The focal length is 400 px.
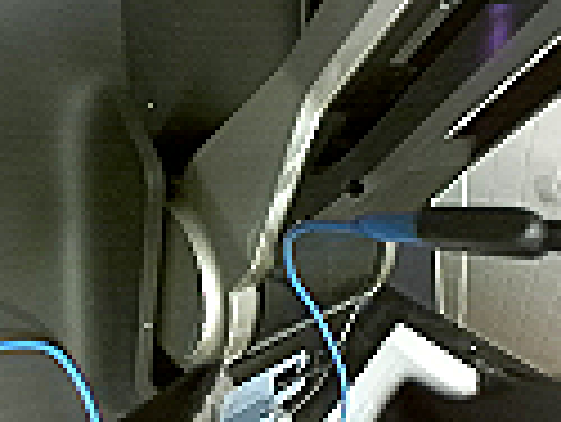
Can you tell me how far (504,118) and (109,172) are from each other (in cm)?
22.5

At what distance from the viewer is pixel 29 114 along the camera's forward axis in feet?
0.69

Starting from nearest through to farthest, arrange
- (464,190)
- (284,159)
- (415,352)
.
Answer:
(284,159), (415,352), (464,190)

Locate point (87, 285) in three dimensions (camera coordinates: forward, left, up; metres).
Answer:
(0.248, 0.121, -0.047)

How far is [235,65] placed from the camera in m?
0.33

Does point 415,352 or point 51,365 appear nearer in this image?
point 51,365

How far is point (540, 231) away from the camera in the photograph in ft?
0.32

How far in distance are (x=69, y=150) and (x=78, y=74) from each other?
4.3 centimetres

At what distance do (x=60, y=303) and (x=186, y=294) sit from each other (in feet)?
0.27

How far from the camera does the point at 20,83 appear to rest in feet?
0.67

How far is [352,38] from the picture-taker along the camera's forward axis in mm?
172

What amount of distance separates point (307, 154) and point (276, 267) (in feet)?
0.22

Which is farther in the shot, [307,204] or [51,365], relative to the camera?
[51,365]

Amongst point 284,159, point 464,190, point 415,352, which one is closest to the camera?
point 284,159

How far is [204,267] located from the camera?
0.22 m

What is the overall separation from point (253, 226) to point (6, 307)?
0.486 ft

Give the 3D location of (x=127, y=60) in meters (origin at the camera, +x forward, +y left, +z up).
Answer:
(0.267, 0.102, 0.100)

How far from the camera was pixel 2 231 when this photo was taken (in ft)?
0.70

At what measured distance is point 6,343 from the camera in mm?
218

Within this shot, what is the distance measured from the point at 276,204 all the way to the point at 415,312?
3.014 ft

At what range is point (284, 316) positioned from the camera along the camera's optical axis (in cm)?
25.8

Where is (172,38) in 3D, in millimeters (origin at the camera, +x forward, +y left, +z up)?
(288, 77, 123)
